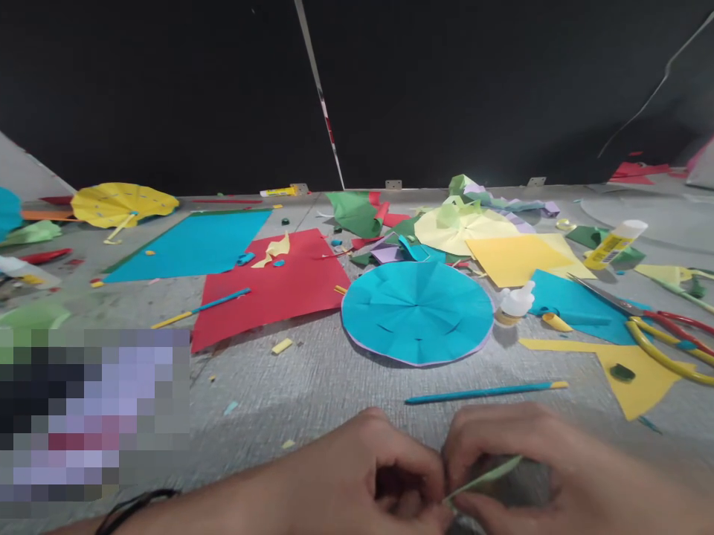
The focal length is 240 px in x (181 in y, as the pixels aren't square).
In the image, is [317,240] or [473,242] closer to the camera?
[473,242]

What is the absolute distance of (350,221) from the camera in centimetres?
54.7

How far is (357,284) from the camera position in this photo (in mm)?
350

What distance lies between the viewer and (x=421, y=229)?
1.568ft

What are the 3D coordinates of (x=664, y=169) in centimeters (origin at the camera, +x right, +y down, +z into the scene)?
(112.8, -48.4, 71.2)

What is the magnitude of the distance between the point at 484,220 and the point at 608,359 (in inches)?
14.16

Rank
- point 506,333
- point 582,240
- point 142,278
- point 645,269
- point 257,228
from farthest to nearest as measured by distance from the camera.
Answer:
point 257,228 → point 142,278 → point 582,240 → point 645,269 → point 506,333

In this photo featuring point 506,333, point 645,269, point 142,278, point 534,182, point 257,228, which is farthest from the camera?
point 534,182

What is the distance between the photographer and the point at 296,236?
21.13 inches

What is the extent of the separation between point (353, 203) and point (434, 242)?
25.2 centimetres

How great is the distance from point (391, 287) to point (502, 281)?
0.168 meters

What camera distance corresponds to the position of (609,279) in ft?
1.060

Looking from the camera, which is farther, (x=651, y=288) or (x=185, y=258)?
(x=185, y=258)

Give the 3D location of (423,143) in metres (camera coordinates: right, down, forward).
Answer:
(0.505, -1.240, 1.728)

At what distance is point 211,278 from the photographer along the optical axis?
0.448 metres

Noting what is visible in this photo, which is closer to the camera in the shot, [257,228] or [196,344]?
[196,344]

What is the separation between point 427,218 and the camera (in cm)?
50.6

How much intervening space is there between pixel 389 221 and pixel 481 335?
0.373m

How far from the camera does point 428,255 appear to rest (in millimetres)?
404

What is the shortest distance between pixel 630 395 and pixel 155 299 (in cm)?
62.2

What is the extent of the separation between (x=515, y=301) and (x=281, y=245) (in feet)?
1.360

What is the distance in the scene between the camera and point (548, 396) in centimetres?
21.1

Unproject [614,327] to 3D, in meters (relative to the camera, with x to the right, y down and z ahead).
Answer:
(0.318, 0.100, 0.255)
